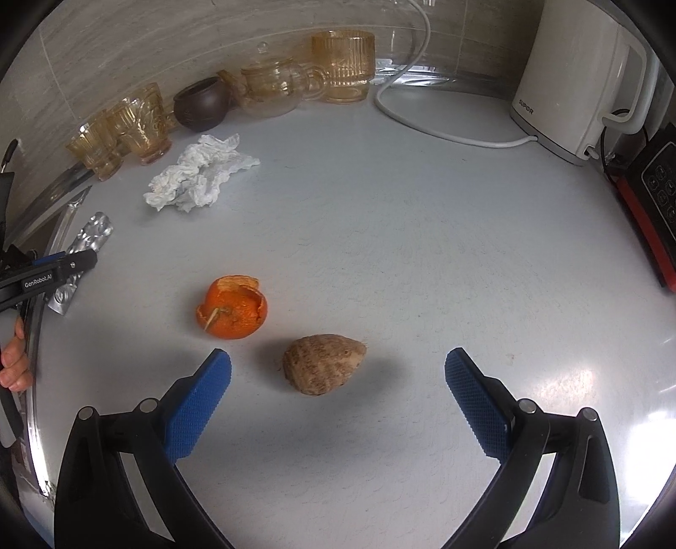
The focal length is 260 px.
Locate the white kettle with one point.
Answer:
[571,80]

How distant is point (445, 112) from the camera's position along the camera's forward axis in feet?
0.819

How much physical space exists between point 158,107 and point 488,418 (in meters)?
0.369

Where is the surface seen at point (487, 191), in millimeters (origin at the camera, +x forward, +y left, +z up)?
(184, -126, 73)

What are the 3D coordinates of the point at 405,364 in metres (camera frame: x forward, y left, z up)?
(0.127, -0.036, -0.044)

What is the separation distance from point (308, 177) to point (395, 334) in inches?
5.38

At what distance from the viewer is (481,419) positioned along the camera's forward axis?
69mm

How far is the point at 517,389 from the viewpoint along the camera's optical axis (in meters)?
0.114

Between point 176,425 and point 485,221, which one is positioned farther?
point 485,221

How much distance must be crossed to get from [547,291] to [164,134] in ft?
1.345

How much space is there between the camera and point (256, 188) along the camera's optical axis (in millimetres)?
193

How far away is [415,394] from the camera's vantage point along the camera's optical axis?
119 millimetres

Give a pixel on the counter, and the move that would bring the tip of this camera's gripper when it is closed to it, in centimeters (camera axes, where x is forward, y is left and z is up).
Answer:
(380, 237), offset (3.5, -2.7, 6.3)

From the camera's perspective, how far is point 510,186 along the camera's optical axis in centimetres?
18.8

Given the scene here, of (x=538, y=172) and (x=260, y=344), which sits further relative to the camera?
(x=538, y=172)

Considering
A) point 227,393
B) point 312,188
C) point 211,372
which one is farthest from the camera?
point 312,188

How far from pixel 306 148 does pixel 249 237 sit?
0.106 metres

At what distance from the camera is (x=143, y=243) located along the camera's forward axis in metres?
0.175

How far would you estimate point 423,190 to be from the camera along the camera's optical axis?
7.23 inches
